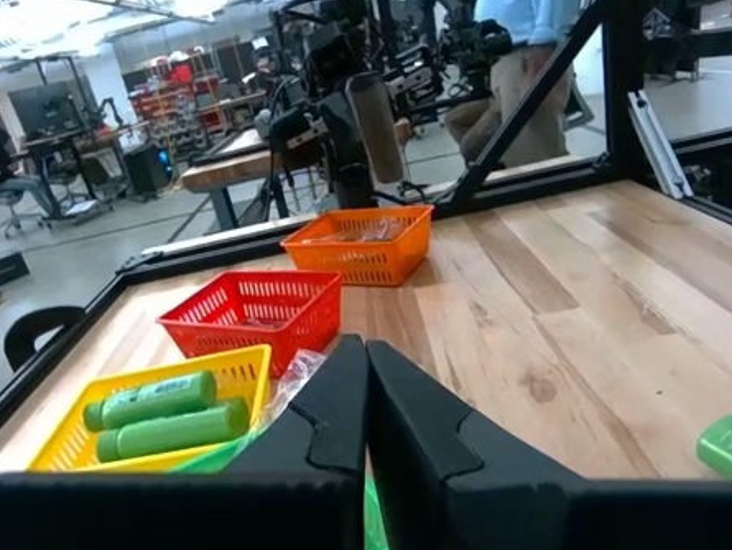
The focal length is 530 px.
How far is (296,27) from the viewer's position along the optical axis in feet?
2.08

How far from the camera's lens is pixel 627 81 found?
769mm

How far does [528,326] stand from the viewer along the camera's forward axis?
47.6 centimetres

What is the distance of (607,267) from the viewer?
1.791 ft

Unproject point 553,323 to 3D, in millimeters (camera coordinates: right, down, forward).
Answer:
(159, 42, 473)

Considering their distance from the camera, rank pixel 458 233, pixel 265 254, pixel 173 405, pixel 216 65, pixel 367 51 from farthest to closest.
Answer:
pixel 216 65 → pixel 265 254 → pixel 458 233 → pixel 367 51 → pixel 173 405

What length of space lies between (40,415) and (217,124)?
4572 mm

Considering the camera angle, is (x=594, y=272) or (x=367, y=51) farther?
(x=367, y=51)

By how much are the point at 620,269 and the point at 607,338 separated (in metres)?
0.13

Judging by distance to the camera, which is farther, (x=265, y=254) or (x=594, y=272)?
(x=265, y=254)

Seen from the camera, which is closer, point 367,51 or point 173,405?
point 173,405

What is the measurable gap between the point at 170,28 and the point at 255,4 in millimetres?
792

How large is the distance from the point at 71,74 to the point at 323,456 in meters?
5.40

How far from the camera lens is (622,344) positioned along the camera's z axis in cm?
42.4

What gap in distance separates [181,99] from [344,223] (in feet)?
14.76

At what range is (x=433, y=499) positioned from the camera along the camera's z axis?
0.206 ft

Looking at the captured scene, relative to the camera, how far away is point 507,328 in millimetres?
484

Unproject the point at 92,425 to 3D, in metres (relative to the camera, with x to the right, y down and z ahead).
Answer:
(-0.211, 0.116, 0.390)

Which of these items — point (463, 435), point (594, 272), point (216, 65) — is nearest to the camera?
point (463, 435)

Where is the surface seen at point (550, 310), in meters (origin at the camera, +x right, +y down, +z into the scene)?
(0.164, 0.032, 0.495)

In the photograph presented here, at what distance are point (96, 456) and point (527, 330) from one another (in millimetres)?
364

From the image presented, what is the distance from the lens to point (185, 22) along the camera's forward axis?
461.8 centimetres

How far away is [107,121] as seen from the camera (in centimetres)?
463.4
